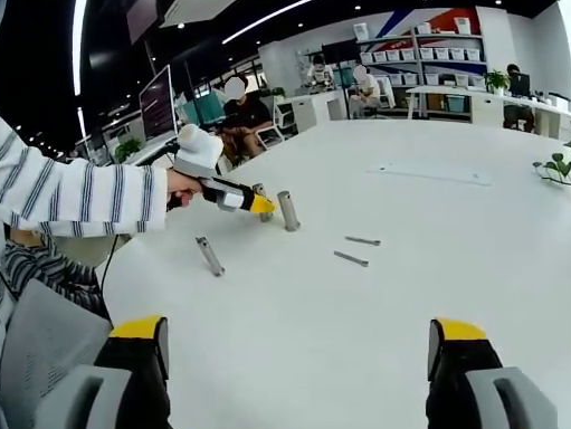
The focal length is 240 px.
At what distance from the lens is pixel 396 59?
3.801m

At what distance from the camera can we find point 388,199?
1.304 ft

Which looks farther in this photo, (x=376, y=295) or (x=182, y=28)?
(x=182, y=28)

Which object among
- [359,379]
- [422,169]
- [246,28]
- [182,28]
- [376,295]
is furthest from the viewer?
[246,28]

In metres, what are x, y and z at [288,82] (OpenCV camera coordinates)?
(0.078, -3.245, 5.144)

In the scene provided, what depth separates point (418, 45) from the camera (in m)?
3.316

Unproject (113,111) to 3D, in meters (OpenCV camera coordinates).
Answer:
(-3.858, -2.330, 3.872)

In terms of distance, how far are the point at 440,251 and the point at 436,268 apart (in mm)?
33

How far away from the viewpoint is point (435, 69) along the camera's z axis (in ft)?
11.083

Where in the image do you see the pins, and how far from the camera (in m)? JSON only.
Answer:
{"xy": [288, 211], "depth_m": 0.372}

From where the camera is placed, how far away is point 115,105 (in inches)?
151.56

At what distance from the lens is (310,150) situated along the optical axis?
764mm

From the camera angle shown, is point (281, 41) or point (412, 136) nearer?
point (412, 136)

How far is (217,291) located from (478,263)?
13.83 inches

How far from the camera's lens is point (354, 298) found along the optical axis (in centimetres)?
24.2

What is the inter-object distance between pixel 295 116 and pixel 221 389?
3.673 m

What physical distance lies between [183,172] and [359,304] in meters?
0.294

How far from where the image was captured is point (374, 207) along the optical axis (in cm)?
38.6
